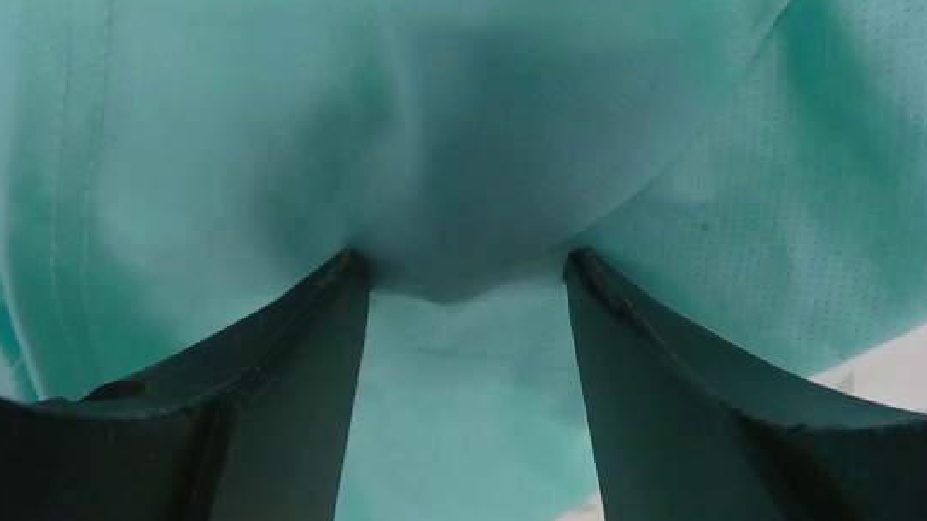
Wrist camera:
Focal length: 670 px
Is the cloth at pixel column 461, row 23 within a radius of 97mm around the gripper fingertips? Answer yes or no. yes
